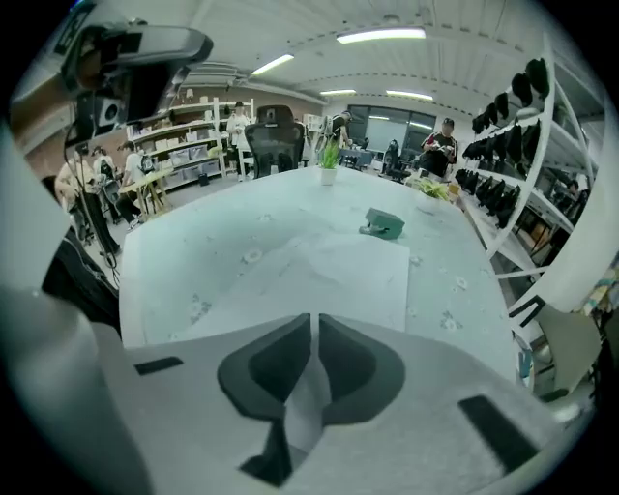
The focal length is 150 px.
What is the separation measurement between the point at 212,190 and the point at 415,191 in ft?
11.024

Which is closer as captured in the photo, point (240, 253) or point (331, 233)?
point (240, 253)

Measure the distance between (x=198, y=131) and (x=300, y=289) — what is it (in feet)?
14.690

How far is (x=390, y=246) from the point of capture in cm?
19.3

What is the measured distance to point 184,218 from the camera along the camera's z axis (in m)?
0.227

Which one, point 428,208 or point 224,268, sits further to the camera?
point 428,208

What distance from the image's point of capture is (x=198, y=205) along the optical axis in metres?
0.268

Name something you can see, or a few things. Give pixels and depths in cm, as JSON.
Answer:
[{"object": "small green stapler", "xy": [384, 225], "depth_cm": 19.1}]

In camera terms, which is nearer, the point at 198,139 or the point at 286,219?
the point at 286,219

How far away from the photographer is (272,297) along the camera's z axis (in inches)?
4.88

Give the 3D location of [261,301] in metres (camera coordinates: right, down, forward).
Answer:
(-0.044, 0.051, 0.120)

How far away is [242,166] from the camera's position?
7.309 ft

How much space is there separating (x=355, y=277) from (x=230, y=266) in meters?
0.136

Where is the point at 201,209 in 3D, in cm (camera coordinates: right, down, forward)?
(-22.7, -7.2, 25.5)

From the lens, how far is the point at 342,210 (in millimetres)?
274

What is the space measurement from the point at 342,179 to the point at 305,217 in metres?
0.304

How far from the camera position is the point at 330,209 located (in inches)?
10.75

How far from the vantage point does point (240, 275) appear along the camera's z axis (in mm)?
142
